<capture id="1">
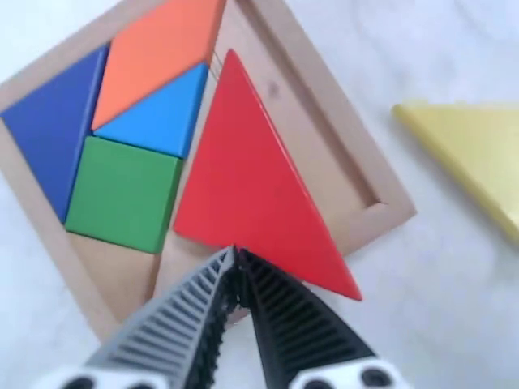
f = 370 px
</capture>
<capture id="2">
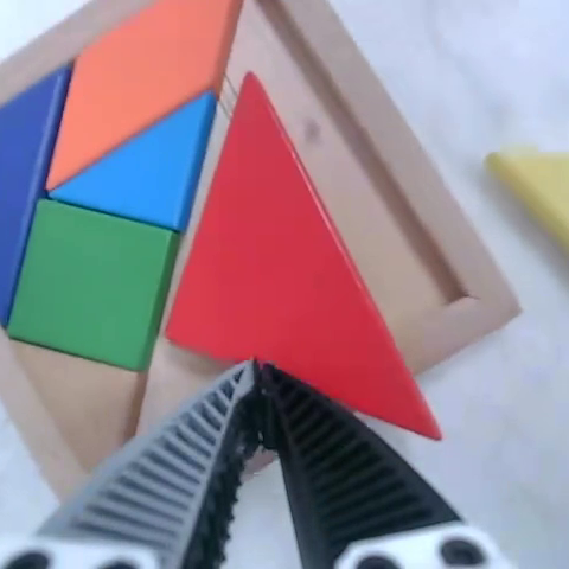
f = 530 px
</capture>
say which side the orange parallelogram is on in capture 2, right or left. left
